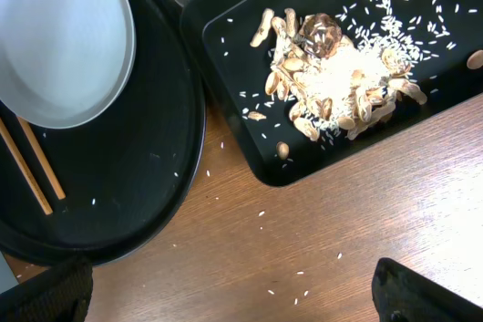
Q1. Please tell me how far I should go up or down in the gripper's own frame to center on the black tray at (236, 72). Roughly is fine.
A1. Up: 3 cm.

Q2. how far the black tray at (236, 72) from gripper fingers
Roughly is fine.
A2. 24 cm.

